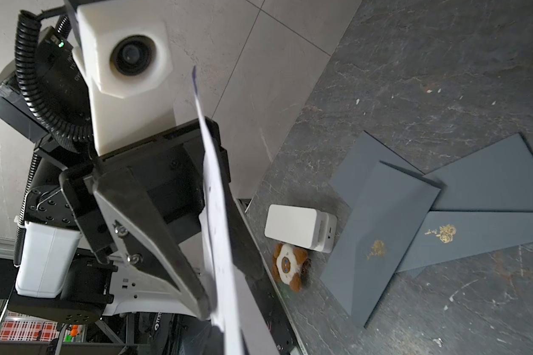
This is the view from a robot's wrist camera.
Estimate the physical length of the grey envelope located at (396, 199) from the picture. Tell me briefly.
At its longest, the grey envelope located at (396, 199) measures roughly 0.220 m.
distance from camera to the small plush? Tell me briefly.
Looking through the camera, the small plush is about 0.555 m away.
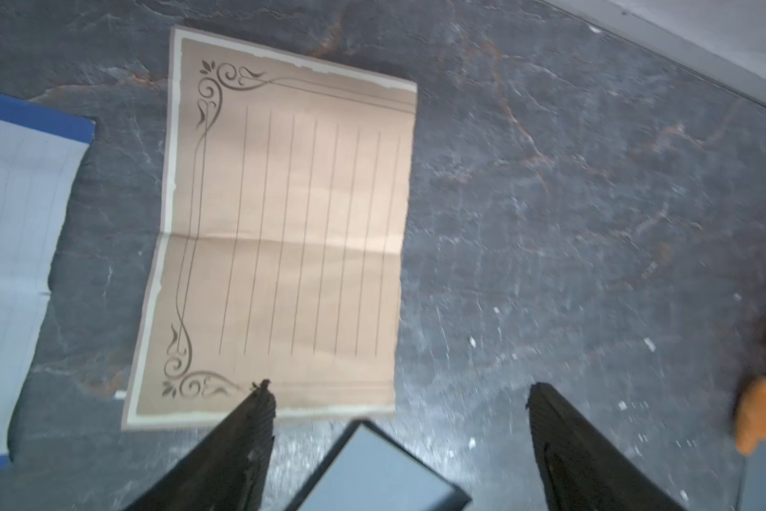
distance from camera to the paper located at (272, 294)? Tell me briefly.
Looking through the camera, the paper located at (272, 294) is about 0.174 m away.
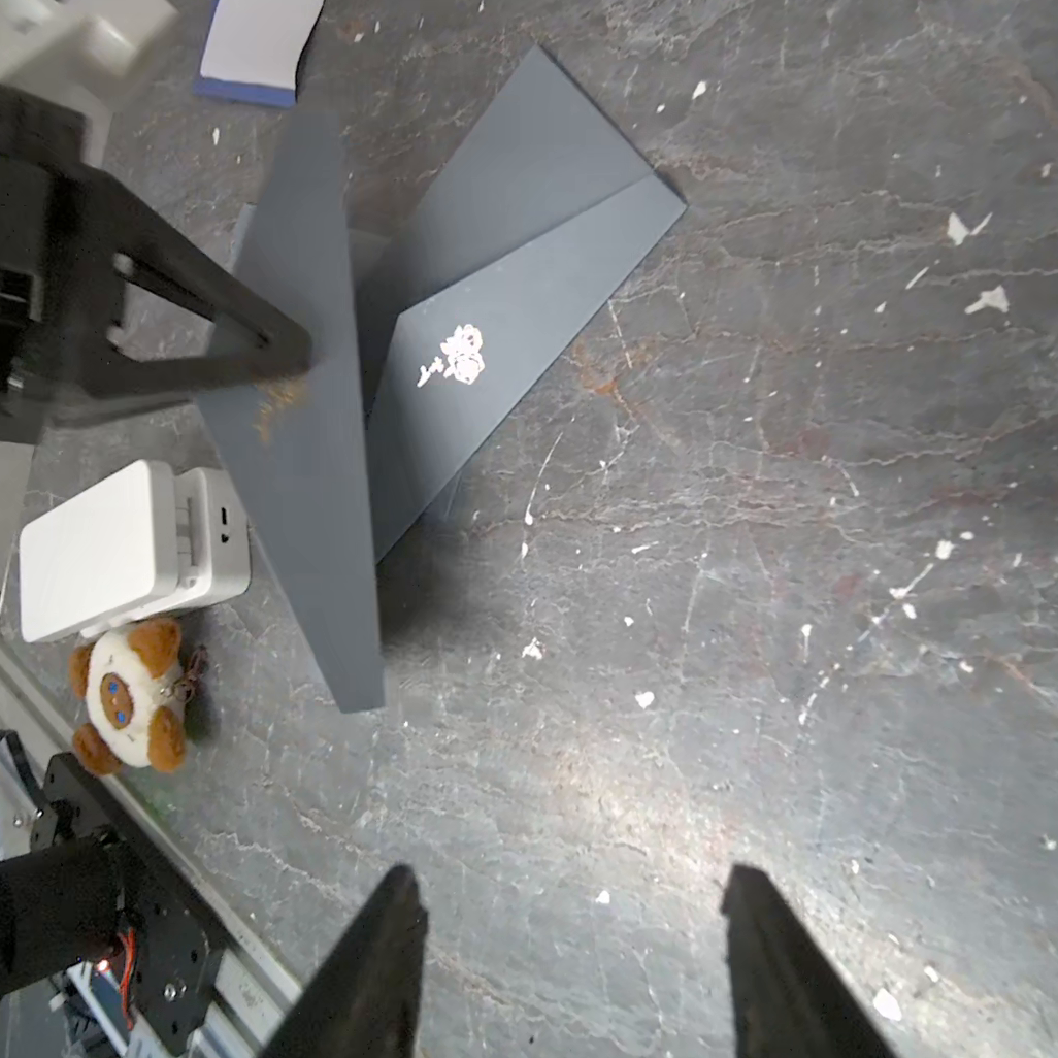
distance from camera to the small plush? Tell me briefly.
Looking through the camera, the small plush is about 0.371 m away.
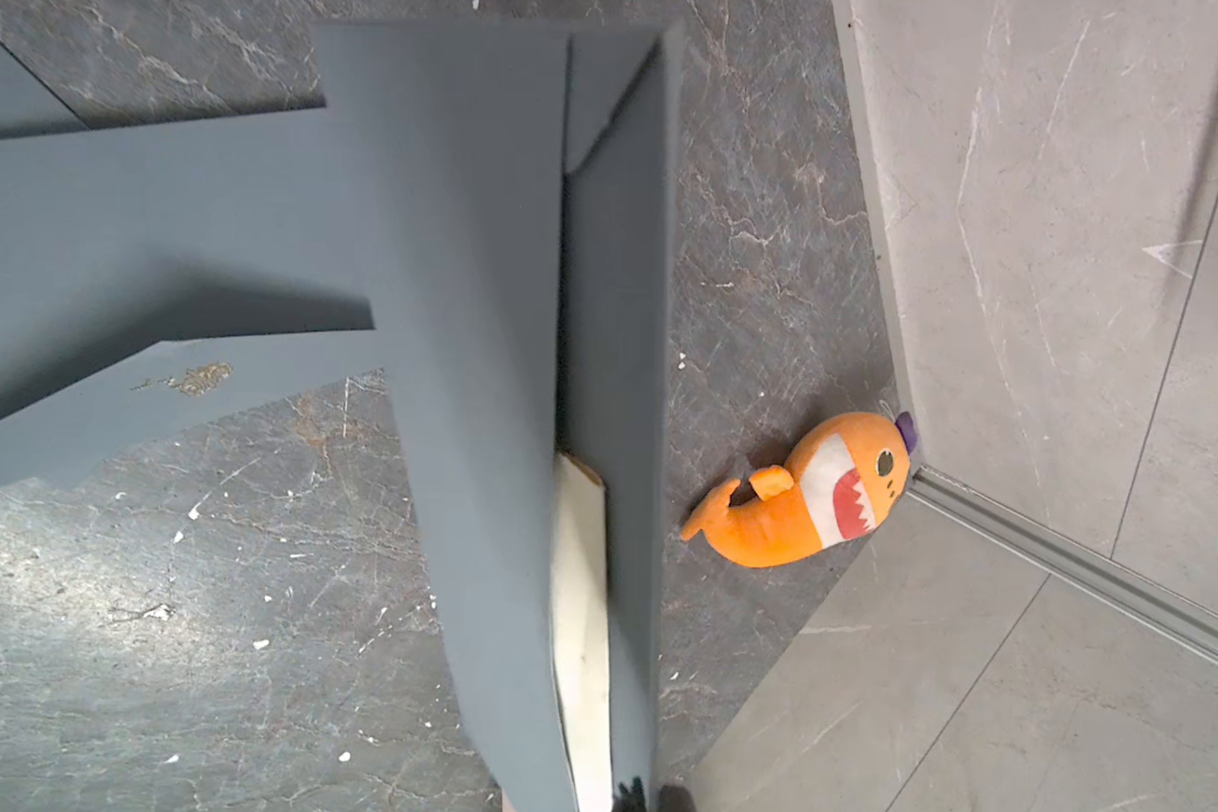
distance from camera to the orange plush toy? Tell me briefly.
Looking through the camera, the orange plush toy is about 0.554 m away.
